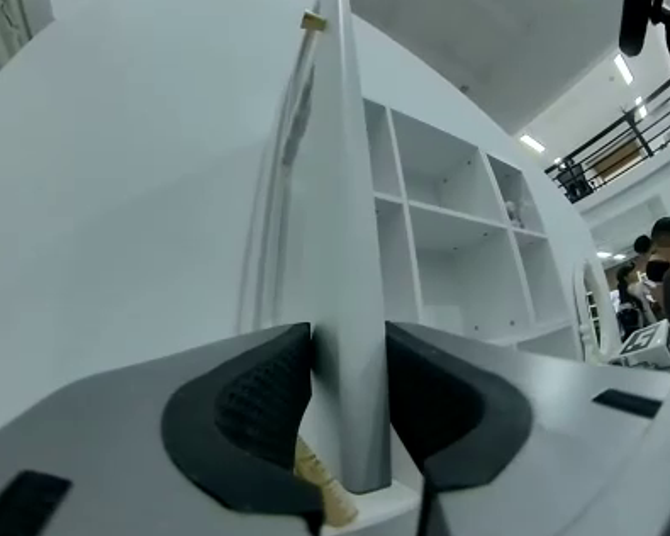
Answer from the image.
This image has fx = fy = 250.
Q: For this image, determine the depth of point (143,167). Round it.
A: about 53 cm
Q: Please estimate how far point (150,336) lies from point (143,167). Round it.
A: about 41 cm
Q: Compute the depth of point (150,336) in camera coordinates. Round it.
A: about 47 cm
Q: So how far away from us is point (136,27) in this picture? Round it.
A: about 57 cm
Q: how far away is point (450,9) from the camera in this shot
Round it.
A: about 261 cm
Q: What's the spatial distance between point (182,231) and point (136,27)? Round it.
A: about 93 cm
Q: How much is the distance from point (450,9) to point (530,87)? Round it.
A: about 227 cm
Q: Guess how far point (182,231) is from the lens. Round it.
A: about 54 cm
